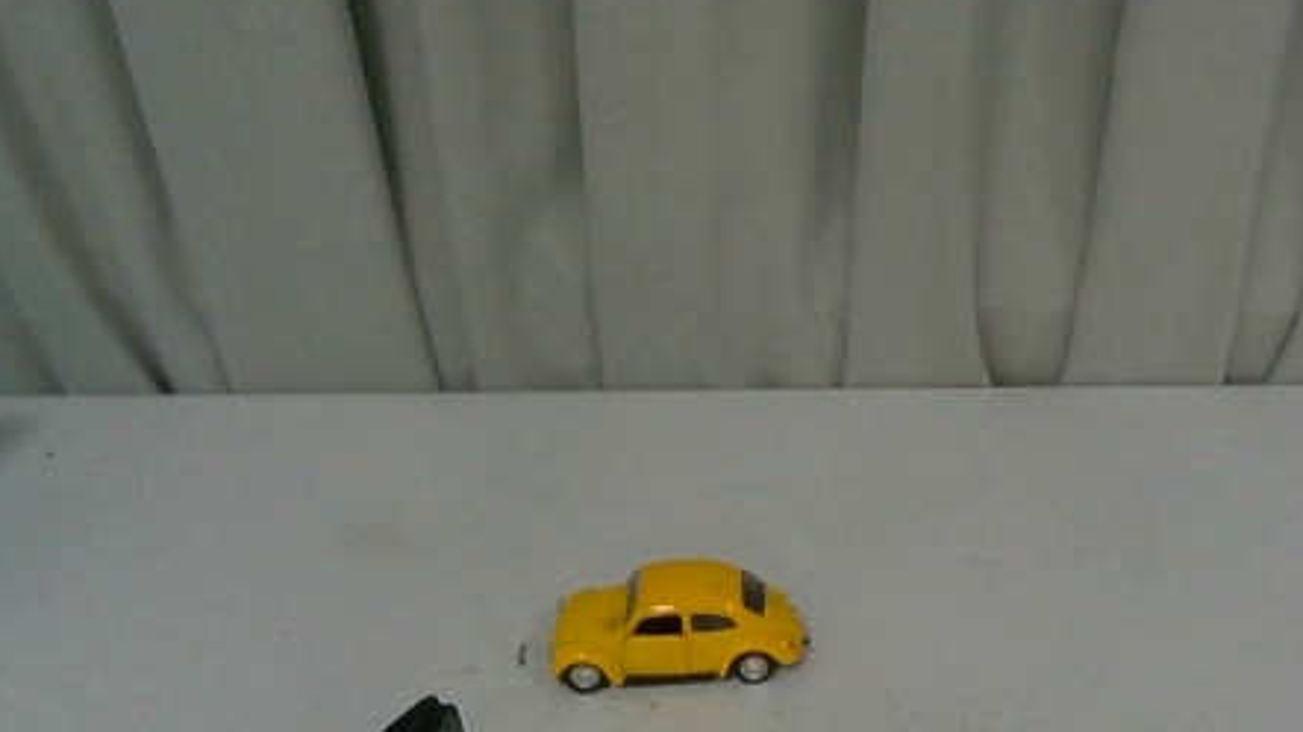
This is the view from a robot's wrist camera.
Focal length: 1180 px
Longest side of the toy at (683, 621) — how long?
A. 3 inches
B. 4 inches
C. 1 inch
D. 2 inches
Answer: B.
Give me the range from the camera to the toy at (683, 621).
A. 36 inches
B. 12 inches
C. 25 inches
D. 18 inches
Answer: D.
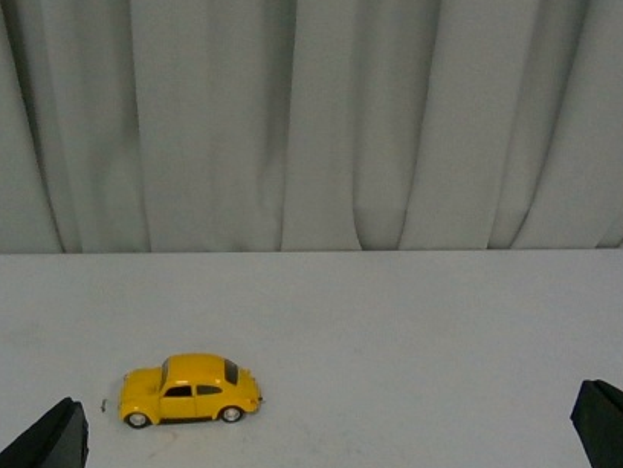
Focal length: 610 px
Give me the range from the camera to the toy at (196, 387).
A. 5 inches
B. 16 inches
C. 9 inches
D. 3 inches
Answer: B.
